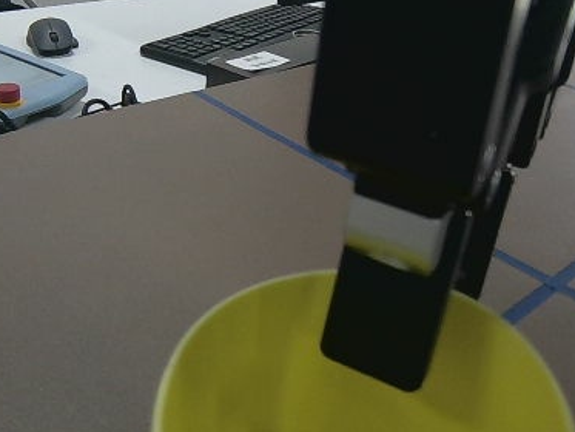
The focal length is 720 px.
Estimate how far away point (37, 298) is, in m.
0.411
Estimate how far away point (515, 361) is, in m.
0.152
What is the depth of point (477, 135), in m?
0.108
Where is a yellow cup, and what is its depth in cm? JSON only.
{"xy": [265, 428], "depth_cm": 16.5}
